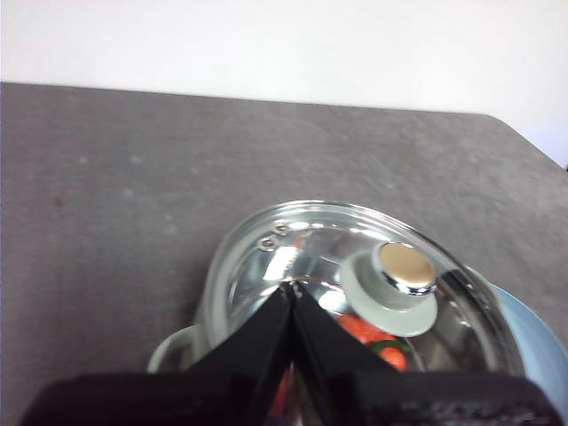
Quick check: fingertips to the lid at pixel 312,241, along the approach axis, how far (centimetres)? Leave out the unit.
22.5
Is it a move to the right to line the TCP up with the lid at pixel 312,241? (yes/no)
yes
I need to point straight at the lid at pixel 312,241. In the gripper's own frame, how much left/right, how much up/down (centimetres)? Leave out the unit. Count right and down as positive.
(1.9, 7.9)
